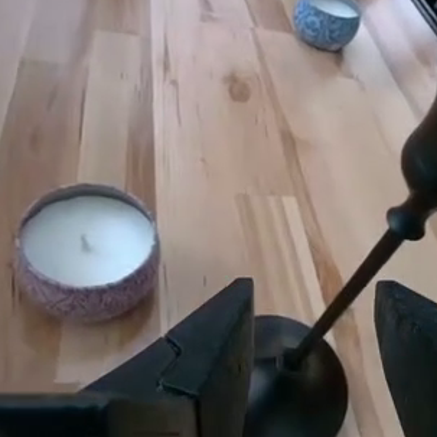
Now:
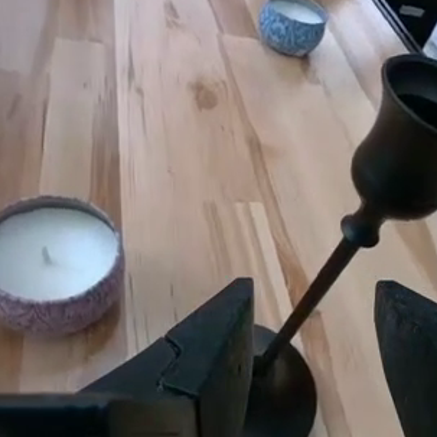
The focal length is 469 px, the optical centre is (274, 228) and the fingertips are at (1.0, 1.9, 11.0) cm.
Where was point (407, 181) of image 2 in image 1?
out of view
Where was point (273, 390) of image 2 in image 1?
[307, 384]
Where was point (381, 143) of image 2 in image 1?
[434, 131]
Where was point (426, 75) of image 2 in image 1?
out of view
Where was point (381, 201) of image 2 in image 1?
[432, 191]
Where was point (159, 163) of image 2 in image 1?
[193, 154]
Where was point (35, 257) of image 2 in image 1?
[74, 244]
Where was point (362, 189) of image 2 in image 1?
[411, 179]
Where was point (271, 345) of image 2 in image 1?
[305, 339]
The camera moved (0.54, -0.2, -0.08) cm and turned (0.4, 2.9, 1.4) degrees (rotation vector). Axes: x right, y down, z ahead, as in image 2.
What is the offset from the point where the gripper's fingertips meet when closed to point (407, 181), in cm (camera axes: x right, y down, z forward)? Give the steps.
In image 1: out of view, so can't triangulate
Estimated depth ≈ 10.0 cm
Right of the camera = (x − centre x) × depth ÷ focal length = (407 − 274) × 10.0 ÷ 469 = 2.8 cm
Down from the camera = (y − centre y) × depth ÷ focal length = (181 − 228) × 10.0 ÷ 469 = -1.0 cm
Offset = (right, down, depth) − fingertips = (2.8, -1.0, 10.0) − (1.0, 1.9, 11.0) = (1.8, -2.9, -1.0) cm
Between the fingers? no
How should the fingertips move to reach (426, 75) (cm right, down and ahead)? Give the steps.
In image 1: out of view, so can't triangulate
Estimated depth ≈ 11.0 cm
Right of the camera = (x − centre x) × depth ÷ focal length = (426 − 274) × 11.0 ÷ 469 = 3.6 cm
Down from the camera = (y − centre y) × depth ÷ focal length = (75 − 228) × 11.0 ÷ 469 = -3.6 cm
Offset = (right, down, depth) − fingertips = (3.6, -3.6, 11.0) − (1.0, 1.9, 11.0) = (2.6, -5.5, 0.0) cm
Between the fingers? no
